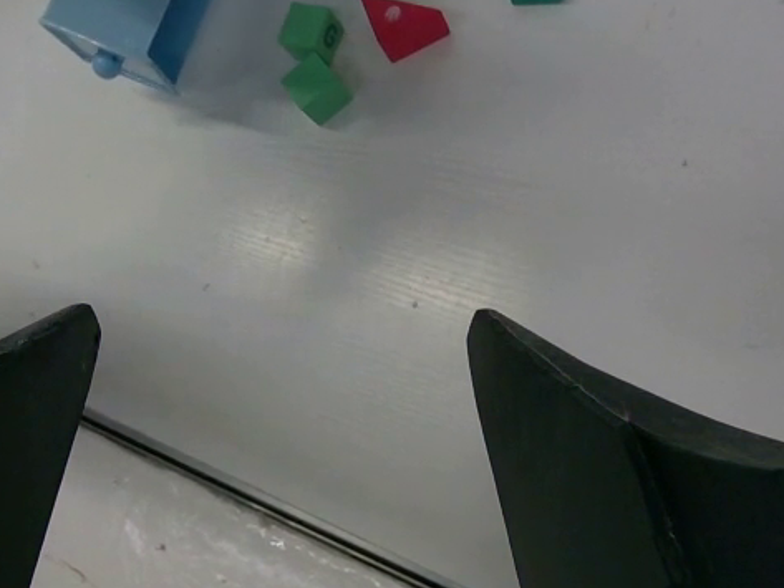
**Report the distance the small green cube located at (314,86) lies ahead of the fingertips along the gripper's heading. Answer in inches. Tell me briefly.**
Around 10 inches forward.

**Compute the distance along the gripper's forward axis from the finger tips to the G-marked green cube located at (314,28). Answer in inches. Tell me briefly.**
The G-marked green cube located at (314,28): 11 inches.

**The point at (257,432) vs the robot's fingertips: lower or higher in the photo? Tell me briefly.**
The point at (257,432) is lower in the photo.

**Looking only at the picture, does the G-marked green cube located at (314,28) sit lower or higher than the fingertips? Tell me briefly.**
In the picture, the G-marked green cube located at (314,28) appears higher than the fingertips.

